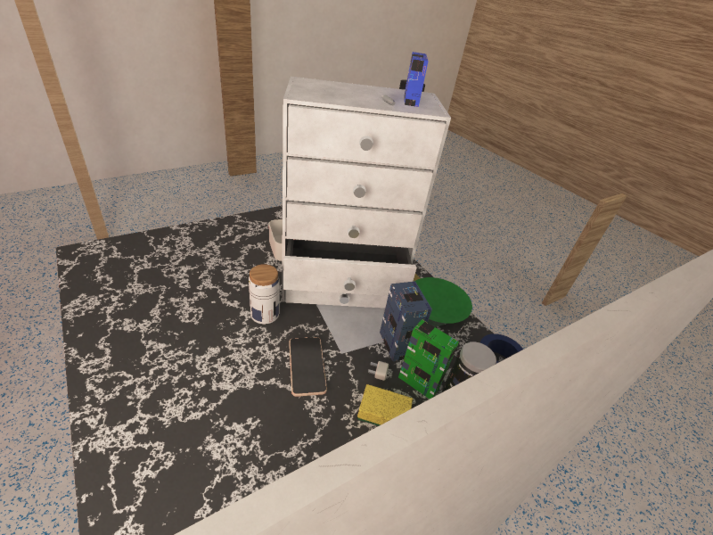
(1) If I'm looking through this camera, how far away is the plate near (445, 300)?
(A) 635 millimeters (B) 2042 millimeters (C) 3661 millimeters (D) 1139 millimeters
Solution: D
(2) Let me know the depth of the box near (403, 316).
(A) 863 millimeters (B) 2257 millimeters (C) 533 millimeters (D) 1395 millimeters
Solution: A
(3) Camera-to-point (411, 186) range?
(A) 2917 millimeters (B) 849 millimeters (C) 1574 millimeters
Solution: B
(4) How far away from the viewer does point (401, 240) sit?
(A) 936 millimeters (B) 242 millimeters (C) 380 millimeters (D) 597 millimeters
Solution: A
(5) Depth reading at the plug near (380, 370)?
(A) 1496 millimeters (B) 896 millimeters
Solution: B
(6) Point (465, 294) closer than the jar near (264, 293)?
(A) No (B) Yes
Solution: A
